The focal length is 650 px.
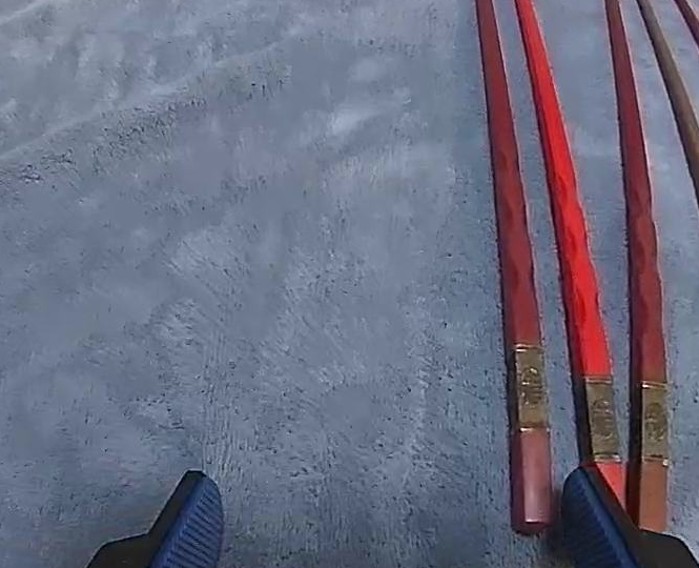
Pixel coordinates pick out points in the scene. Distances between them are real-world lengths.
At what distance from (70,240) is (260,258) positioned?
0.05 m

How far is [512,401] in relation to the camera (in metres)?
0.13

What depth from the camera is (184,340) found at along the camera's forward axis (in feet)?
0.46

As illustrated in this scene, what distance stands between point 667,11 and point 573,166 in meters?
0.12

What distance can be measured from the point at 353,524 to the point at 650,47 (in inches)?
7.82

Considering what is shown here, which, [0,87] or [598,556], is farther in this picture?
[0,87]

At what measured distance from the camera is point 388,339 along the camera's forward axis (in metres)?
0.14

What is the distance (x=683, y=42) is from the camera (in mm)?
217

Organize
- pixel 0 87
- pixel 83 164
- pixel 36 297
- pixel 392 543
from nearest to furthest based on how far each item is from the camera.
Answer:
1. pixel 392 543
2. pixel 36 297
3. pixel 83 164
4. pixel 0 87

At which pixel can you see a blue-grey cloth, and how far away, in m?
(69, 252), 0.152 m

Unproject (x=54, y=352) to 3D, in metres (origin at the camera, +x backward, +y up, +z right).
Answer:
(-0.137, -0.015, -0.068)

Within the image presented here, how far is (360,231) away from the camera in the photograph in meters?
0.16

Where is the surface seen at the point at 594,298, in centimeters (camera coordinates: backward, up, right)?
(-14.6, -0.3, 5.8)

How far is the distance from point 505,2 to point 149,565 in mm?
218

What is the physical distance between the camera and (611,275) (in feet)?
0.50

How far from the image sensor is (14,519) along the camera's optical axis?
116mm

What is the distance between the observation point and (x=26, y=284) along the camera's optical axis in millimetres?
147

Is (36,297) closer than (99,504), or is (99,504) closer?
(99,504)
